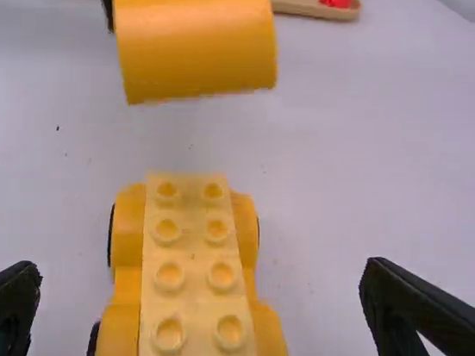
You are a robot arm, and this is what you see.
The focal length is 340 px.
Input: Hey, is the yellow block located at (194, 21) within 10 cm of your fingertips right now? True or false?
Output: true
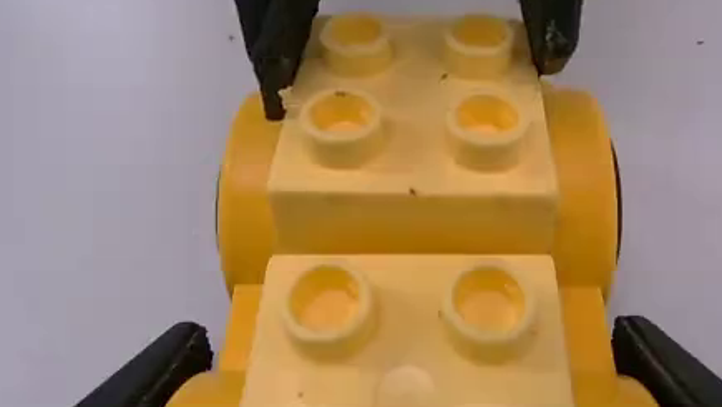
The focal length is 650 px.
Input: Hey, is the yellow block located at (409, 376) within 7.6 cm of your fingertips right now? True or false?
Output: true
